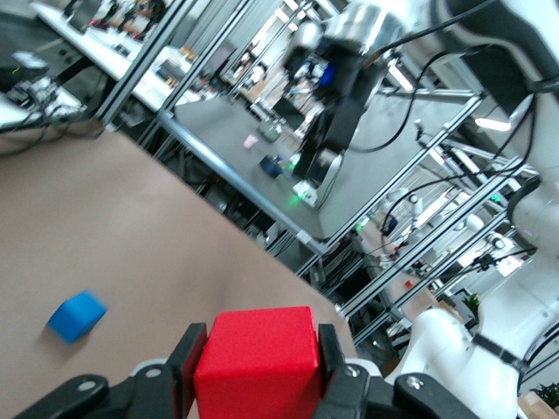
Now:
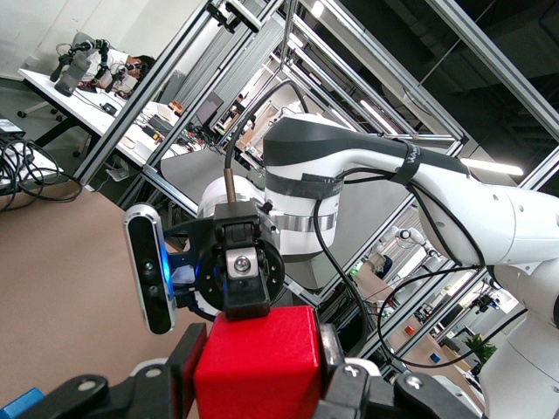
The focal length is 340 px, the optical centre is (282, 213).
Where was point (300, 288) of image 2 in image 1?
[307, 237]
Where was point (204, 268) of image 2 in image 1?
moved
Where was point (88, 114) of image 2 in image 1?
[102, 55]
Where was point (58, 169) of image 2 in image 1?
[80, 107]
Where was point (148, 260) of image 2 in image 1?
moved
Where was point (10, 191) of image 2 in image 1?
[41, 125]
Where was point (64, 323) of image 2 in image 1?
[99, 245]
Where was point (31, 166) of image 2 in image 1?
[56, 102]
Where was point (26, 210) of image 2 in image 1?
[56, 144]
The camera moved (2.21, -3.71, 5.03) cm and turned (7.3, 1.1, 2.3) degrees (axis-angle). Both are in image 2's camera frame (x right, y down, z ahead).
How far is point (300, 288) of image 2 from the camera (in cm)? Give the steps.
In image 1: (307, 237)
Lens distortion: small
Without the rotation = (307, 237) rotated by (-7.3, -1.1, -2.3) degrees = (303, 280)
Disparity in y = 280 − 288 = -8 px, too small to triangulate
Depth ≈ 187.9 cm
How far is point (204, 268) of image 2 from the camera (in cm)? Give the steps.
In image 1: it moved, so can't triangulate
Depth ≈ 24.1 cm
